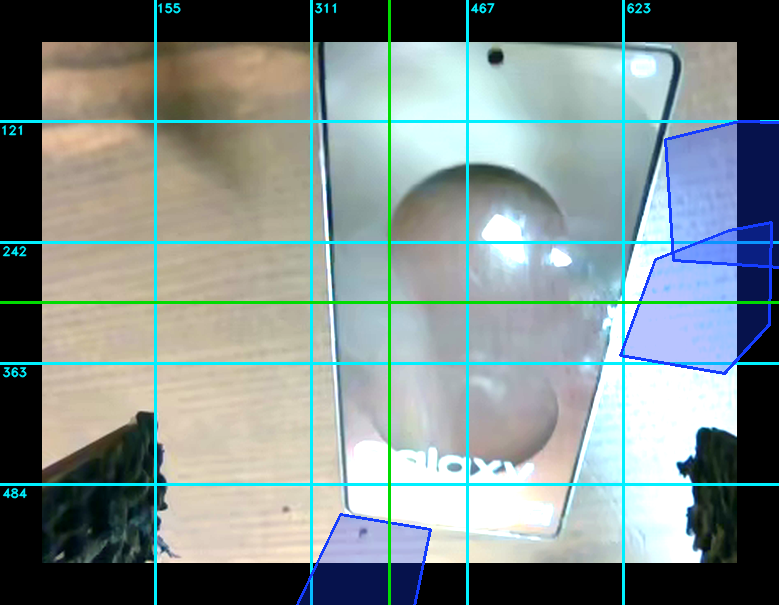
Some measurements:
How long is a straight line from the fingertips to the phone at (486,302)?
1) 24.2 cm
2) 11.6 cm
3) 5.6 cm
3
